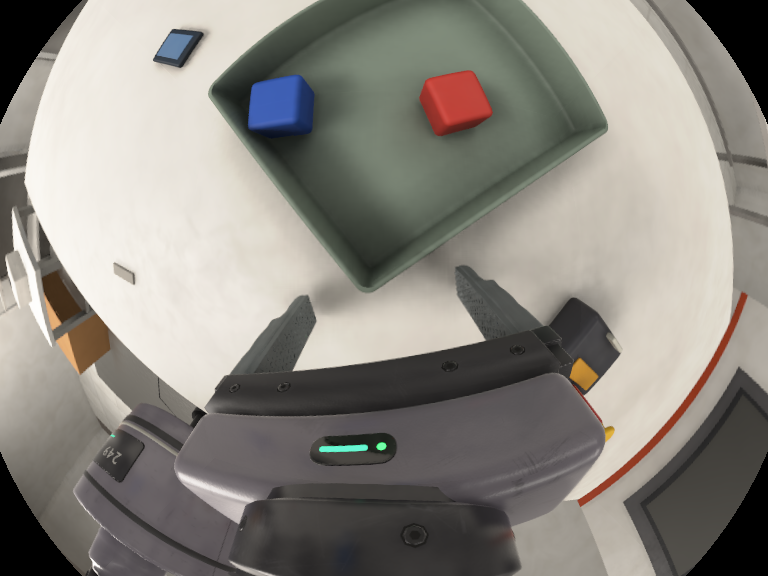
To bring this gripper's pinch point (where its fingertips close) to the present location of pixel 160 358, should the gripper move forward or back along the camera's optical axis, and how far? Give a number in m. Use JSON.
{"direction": "forward", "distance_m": 0.047}

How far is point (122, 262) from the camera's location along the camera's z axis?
0.607 ft

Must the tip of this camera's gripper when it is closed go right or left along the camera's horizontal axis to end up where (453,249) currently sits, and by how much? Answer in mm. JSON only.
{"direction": "right", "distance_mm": 53}

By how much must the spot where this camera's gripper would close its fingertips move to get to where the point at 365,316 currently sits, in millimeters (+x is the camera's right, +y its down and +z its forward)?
(-14, 18, 18)

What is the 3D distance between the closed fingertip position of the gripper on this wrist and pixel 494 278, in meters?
0.092

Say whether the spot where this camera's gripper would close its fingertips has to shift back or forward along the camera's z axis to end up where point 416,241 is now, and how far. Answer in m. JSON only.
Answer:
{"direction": "back", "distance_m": 0.020}

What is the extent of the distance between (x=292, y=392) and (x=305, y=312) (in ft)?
0.365

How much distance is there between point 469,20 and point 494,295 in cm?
21.6

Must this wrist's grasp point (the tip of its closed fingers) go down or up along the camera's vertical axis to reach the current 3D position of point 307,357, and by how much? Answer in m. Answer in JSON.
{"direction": "down", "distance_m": 0.059}

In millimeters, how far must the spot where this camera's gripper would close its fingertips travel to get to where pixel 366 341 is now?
50

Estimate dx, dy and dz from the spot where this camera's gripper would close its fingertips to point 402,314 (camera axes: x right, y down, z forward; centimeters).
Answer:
(1.6, 1.6, 1.7)

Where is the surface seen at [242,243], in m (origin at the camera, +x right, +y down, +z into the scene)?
(-0.116, -0.036, 0.182)

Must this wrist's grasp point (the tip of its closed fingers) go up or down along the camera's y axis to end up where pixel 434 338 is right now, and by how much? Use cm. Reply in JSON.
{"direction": "down", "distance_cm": 3.8}

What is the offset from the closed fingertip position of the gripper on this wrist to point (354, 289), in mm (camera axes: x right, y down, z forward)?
(-22, -4, 10)

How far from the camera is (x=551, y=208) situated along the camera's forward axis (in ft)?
0.554

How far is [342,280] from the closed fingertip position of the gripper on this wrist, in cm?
3.4

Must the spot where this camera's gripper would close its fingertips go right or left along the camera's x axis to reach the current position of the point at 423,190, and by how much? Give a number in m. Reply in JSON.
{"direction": "right", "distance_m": 0.028}

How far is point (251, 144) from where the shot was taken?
4.58 inches

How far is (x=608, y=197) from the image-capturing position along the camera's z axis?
6.32 inches

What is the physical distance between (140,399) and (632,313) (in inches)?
123.31
